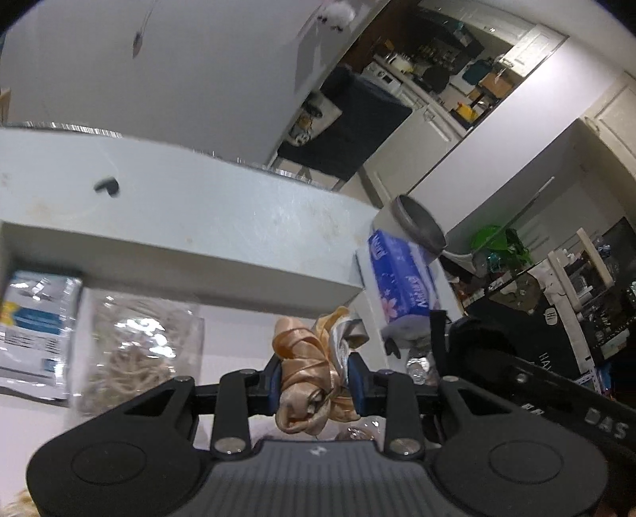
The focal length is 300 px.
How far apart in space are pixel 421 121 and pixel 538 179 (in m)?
0.96

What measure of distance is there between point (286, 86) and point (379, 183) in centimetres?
147.6

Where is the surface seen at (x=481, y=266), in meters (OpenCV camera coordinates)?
(0.967, -0.144, 1.555)

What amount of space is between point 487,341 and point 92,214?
1.090ft

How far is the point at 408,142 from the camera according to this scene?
1903 millimetres

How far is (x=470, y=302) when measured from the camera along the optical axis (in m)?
1.55

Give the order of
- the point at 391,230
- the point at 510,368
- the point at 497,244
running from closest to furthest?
the point at 510,368 → the point at 391,230 → the point at 497,244

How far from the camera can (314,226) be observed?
1.233 feet

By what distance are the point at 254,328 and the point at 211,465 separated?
20.0 centimetres

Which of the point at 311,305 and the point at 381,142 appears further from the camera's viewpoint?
the point at 381,142

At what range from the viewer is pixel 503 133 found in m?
1.26

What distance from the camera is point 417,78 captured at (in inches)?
77.65

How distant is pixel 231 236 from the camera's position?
29.3cm

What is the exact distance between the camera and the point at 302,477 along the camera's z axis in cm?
5.1

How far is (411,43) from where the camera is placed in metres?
2.19

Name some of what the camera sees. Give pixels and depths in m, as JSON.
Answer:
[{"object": "bunched peach satin scrunchie", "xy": [314, 376], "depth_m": 0.127}, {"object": "pale worktop", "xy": [191, 207], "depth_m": 0.283}]

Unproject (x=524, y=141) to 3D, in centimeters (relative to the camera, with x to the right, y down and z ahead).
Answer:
(111.1, -79.8, 114.7)

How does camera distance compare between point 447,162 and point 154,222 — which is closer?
point 154,222
